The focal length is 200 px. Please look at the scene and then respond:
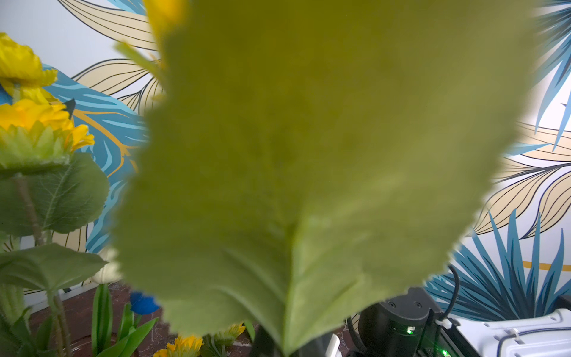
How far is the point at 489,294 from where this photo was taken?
525 millimetres

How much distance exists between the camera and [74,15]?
0.34 meters

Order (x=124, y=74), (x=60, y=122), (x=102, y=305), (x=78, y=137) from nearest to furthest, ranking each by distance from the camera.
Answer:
1. (x=60, y=122)
2. (x=78, y=137)
3. (x=102, y=305)
4. (x=124, y=74)

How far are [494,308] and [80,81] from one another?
3.516 ft

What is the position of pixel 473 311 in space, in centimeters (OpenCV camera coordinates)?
(51.6, 34.4, 54.4)

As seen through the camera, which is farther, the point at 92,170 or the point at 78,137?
the point at 92,170

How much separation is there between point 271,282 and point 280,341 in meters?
0.02

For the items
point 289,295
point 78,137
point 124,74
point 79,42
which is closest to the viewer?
point 289,295

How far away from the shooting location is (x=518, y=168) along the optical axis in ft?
1.56

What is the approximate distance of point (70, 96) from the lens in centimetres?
37.4

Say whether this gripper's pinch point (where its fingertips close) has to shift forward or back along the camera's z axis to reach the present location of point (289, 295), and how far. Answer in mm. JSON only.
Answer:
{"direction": "back", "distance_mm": 32}

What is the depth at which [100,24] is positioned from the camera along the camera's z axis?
1.212 ft

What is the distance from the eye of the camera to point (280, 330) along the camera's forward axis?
0.07 m

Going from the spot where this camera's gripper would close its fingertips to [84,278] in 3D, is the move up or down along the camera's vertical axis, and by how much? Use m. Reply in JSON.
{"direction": "down", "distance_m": 0.036}

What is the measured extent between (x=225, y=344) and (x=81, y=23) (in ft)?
2.17

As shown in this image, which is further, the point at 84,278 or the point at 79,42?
the point at 79,42

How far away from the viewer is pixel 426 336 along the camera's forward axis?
202mm

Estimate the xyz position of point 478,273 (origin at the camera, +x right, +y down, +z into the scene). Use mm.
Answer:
(515, 238, 529)

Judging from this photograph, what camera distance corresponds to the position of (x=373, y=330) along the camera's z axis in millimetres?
208

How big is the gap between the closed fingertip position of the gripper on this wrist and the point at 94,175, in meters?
0.22

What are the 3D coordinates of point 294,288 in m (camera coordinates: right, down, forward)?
(0.003, 0.032, 0.062)

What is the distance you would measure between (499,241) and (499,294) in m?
0.13

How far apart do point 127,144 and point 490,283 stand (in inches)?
38.49

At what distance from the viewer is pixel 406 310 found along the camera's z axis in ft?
0.66

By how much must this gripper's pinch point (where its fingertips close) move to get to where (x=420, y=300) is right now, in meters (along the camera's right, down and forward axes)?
(0.145, 0.073, 0.118)

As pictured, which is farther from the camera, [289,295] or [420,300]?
[420,300]

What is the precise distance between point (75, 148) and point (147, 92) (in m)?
0.36
